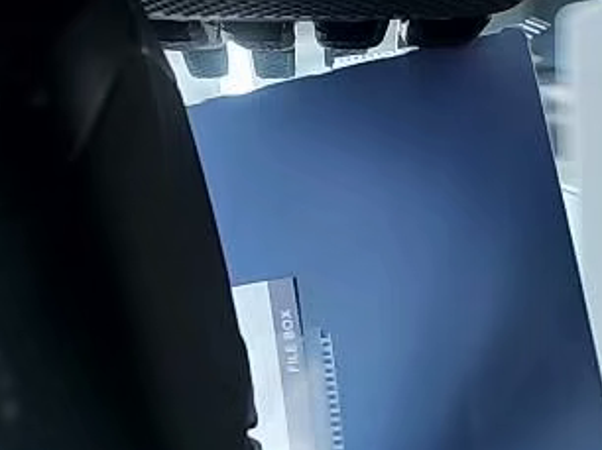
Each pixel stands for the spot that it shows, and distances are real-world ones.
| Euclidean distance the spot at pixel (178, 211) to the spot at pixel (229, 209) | 2.7 in |
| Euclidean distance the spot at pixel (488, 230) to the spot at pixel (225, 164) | 2.4 in |
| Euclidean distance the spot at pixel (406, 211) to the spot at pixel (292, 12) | 2.5 in |
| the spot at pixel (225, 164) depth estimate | 5.3 in |
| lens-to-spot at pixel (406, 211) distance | 5.2 in |
